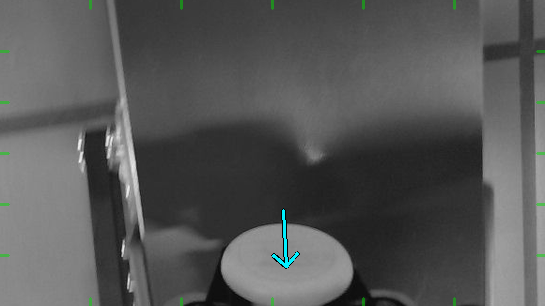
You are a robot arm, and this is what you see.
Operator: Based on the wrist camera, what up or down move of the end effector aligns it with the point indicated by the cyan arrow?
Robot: Up 0.012 meters.
